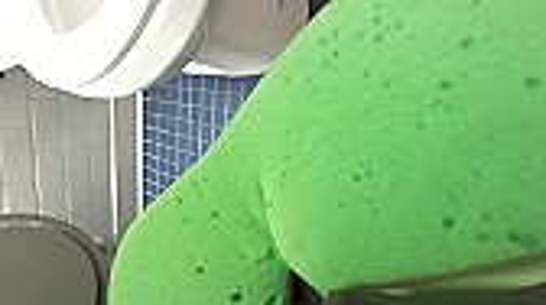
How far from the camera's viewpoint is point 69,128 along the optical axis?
91.8cm

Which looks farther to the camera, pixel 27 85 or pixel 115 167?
pixel 115 167

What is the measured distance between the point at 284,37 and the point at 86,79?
0.400 metres

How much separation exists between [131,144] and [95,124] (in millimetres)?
153

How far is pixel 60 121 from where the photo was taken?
890 mm

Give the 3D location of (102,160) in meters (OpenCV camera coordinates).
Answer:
(-0.593, 0.020, 1.029)

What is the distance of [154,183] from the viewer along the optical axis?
3.618ft

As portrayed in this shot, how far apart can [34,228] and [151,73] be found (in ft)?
1.355

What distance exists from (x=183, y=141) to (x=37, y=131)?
1.389ft

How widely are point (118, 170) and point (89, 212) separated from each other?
0.587 ft

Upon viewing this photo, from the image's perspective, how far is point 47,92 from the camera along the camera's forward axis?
846 millimetres

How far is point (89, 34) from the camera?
0.389 m

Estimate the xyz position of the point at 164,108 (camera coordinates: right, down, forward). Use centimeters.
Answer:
(-35.7, -16.4, 100.2)

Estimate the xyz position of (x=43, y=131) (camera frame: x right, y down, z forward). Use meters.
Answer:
(-0.674, -0.072, 0.859)

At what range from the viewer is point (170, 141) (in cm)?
101.1

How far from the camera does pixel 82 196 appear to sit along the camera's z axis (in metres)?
0.993

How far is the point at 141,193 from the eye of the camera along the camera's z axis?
1.159m

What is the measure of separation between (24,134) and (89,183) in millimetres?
258

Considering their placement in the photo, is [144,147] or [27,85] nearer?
[27,85]

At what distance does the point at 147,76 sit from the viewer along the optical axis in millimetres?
420
